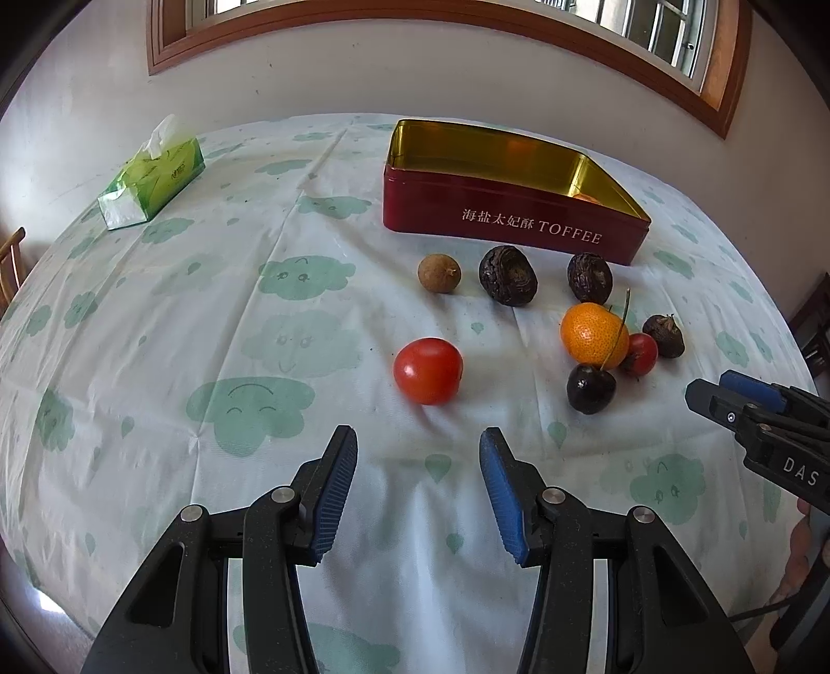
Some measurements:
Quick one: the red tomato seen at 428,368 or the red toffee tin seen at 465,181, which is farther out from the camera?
Farther: the red toffee tin

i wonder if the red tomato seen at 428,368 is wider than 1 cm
Yes

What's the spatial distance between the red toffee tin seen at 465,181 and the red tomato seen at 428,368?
Roughly 14.2 cm in a straight line.

